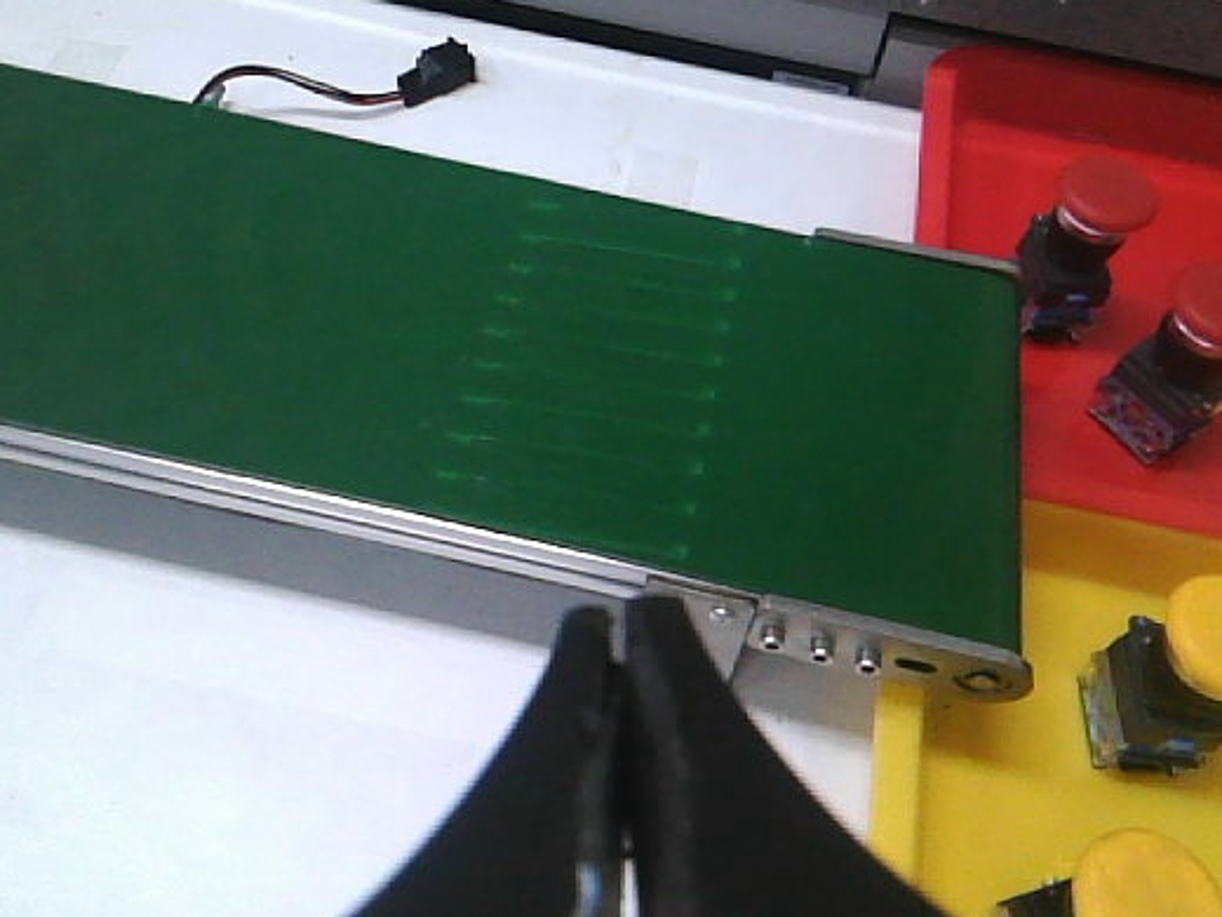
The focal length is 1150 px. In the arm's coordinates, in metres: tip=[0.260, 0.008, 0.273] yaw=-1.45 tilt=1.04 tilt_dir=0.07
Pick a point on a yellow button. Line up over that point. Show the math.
Yellow button: at (1150, 908)
Spot straight below the gripper: below the image
Gap right in the image ≈ 0.141 m
Gap up in the image ≈ 0.030 m
Image right, in the arm's axes = (cos(yaw), sin(yaw)) = (cos(-1.45), sin(-1.45)) = (0.121, -0.993)
Image up, in the arm's axes = (-sin(yaw), cos(yaw)) = (0.993, 0.121)
Move = gap right × image right + gap up × image up = 0.141 × (0.121, -0.993) + 0.030 × (0.993, 0.121) = (0.047, -0.136) m
New position = tip + move = (0.260, 0.008) + (0.047, -0.136) = (0.307, -0.128) m
Length of the move = √(0.047² + (-0.136)²) = 0.144 m
Lined up to begin with (within 0.02 m)? 0.144 ≥ 0.02, so no
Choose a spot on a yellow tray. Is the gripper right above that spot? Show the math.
Yellow tray: at (992, 802)
Spot straight below the gripper: below the image
Gap right in the image ≈ 0.136 m
Gap up in the image ≈ 0.081 m
Image right, in the arm's axes = (cos(yaw), sin(yaw)) = (cos(-1.45), sin(-1.45)) = (0.121, -0.993)
Image up, in the arm's axes = (-sin(yaw), cos(yaw)) = (0.993, 0.121)
Move = gap right × image right + gap up × image up = 0.136 × (0.121, -0.993) + 0.081 × (0.993, 0.121) = (0.097, -0.125) m
New position = tip + move = (0.260, 0.008) + (0.097, -0.125) = (0.357, -0.117) m
Length of the move = √(0.097² + (-0.125)²) = 0.158 m
Lined up (within 0.02 m)? 0.158 ≥ 0.02, so no
